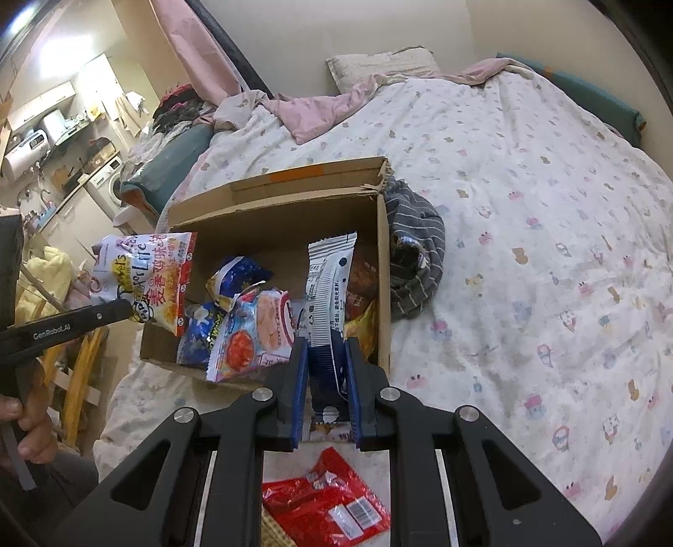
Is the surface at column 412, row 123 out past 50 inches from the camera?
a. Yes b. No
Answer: b
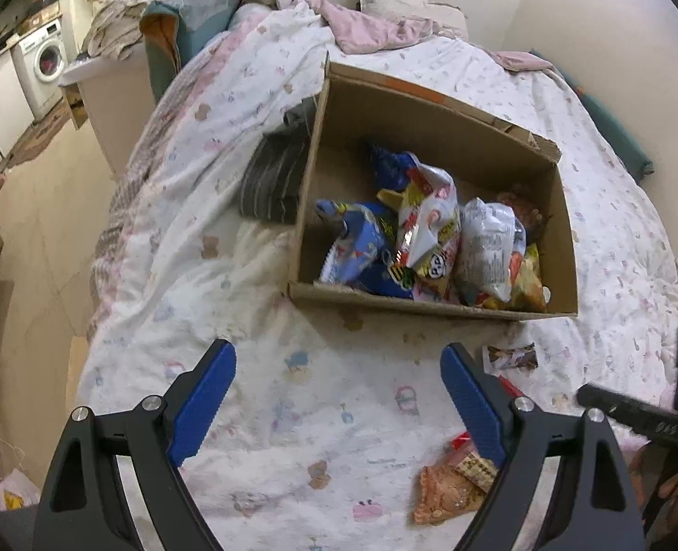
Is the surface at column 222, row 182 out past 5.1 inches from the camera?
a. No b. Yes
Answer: b
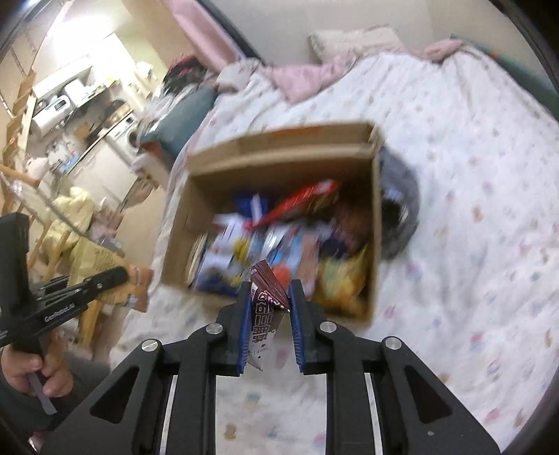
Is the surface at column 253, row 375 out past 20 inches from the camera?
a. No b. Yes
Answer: a
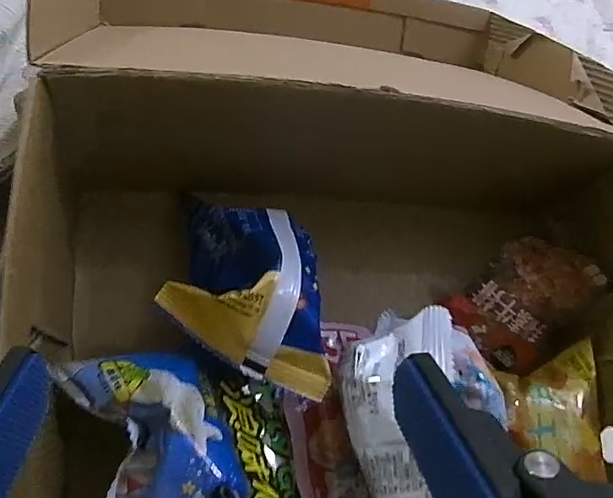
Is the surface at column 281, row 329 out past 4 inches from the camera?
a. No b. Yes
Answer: b
